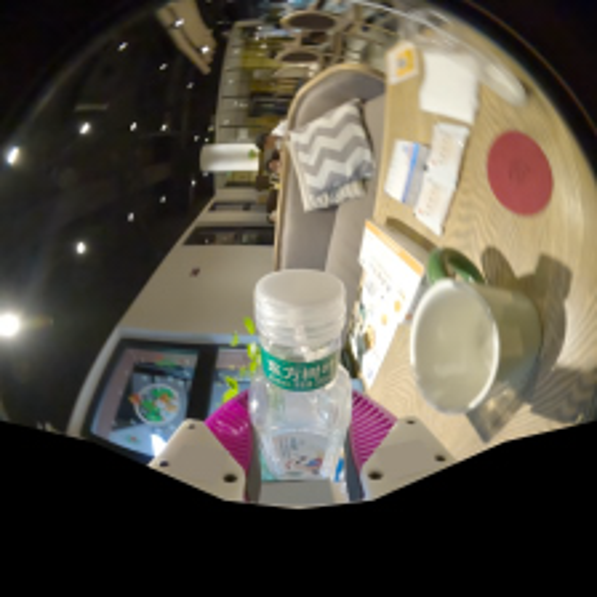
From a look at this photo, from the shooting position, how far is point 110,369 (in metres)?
1.438

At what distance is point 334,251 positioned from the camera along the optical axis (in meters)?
1.265

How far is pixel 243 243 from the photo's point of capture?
12.396ft

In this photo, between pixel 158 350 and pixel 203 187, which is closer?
pixel 158 350

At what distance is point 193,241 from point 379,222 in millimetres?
3880

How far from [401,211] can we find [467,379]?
0.909 ft

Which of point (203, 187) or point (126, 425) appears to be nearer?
point (126, 425)

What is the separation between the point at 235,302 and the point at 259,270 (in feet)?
2.357

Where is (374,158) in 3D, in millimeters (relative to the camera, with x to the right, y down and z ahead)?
(307, -565, 788)

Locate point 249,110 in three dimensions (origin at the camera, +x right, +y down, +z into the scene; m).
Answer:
(-1.229, -4.626, 4.236)

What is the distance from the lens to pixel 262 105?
13.660ft

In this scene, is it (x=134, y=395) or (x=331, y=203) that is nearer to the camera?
(x=331, y=203)

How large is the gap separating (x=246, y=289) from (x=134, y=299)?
1.369m

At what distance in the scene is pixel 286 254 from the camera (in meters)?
1.425

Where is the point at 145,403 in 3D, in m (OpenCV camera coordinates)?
(-1.135, 0.783, 1.300)

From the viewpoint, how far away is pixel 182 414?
132.5cm

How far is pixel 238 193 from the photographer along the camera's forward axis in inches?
217.48

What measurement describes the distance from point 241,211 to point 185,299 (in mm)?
3428

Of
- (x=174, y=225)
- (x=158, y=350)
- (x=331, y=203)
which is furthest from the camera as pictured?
(x=174, y=225)

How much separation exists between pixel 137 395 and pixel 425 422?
186.7 cm

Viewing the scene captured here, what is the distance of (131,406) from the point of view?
123.2cm

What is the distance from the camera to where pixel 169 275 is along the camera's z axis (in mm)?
2646

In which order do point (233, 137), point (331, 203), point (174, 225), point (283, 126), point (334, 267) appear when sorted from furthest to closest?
point (233, 137), point (174, 225), point (283, 126), point (334, 267), point (331, 203)
